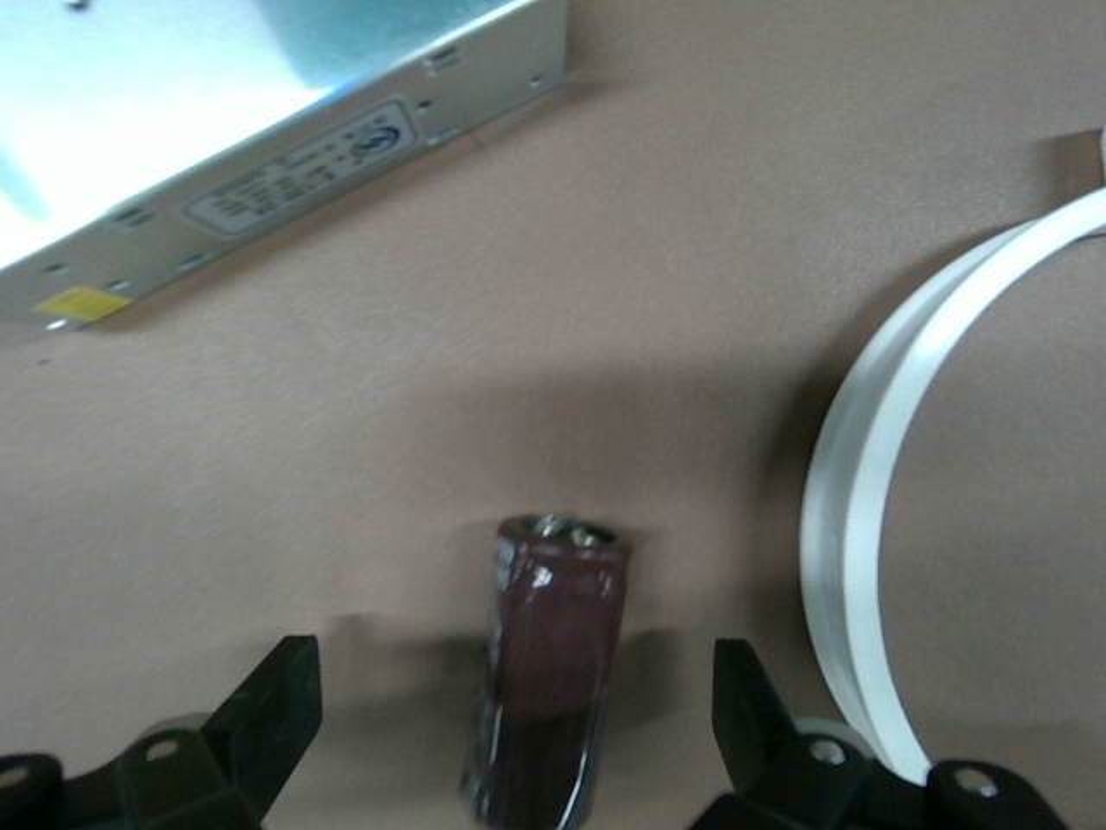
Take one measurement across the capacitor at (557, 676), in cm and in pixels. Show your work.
Physical size: about 2.6 cm
Opposite edges: (486, 667), (607, 684)
Size in pixels = sqrt((607 - 486)^2 + (684 - 667)^2) = 122 px
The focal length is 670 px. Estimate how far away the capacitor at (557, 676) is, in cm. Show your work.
Distance from the camera = focal length * physical size / size in pixels = 670 * 2.6 / 122 = 14.3 cm
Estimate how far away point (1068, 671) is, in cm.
16.5
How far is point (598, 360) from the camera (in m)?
0.160
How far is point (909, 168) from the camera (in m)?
0.160
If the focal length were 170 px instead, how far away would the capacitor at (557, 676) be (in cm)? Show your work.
Distance from the camera = focal length * physical size / size in pixels = 170 * 2.6 / 122 = 3.6 cm
